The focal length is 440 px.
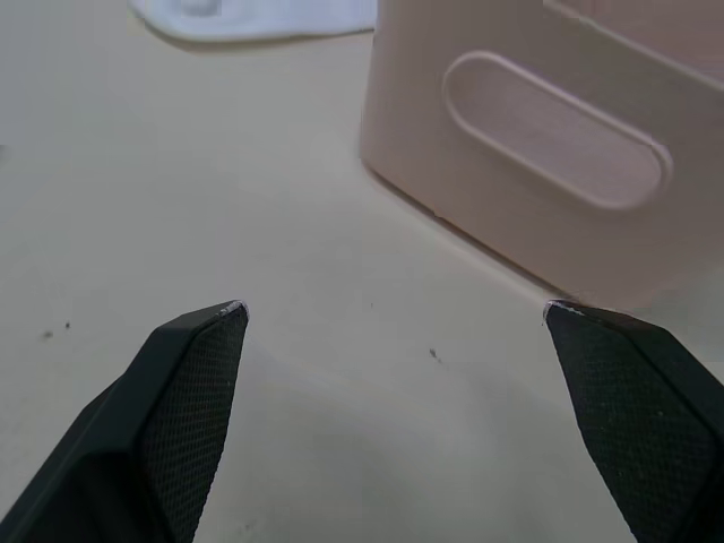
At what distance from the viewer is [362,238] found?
18.9 centimetres

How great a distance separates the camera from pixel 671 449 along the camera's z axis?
6.2 cm

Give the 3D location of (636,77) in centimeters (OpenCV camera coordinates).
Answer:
(7.4, -5.1, 11.8)

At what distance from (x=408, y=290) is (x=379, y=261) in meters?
0.017

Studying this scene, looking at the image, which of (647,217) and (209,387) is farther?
(647,217)

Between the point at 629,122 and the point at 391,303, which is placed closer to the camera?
the point at 629,122

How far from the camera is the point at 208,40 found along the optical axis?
24.0 centimetres

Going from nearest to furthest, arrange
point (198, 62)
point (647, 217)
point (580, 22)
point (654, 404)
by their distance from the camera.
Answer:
1. point (654, 404)
2. point (580, 22)
3. point (647, 217)
4. point (198, 62)

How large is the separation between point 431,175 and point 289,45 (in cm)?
13.4

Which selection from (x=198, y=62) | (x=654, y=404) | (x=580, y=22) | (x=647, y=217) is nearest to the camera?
(x=654, y=404)

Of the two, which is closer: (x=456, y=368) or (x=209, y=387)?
(x=209, y=387)

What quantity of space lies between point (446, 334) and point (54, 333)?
0.132 m

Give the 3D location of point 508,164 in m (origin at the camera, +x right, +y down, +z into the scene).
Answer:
(0.053, -0.037, 0.159)

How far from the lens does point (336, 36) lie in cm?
27.1

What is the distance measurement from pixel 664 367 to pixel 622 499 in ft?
0.081

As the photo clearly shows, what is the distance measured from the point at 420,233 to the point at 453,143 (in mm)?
45

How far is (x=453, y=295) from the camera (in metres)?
0.181

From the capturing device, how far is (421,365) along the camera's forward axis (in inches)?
6.13

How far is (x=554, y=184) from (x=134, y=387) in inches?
5.68

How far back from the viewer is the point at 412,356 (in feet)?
0.519

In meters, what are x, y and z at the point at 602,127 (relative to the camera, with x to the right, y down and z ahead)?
(0.073, -0.043, 0.133)

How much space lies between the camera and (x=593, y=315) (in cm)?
8.5

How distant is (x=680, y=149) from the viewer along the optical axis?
12.4cm
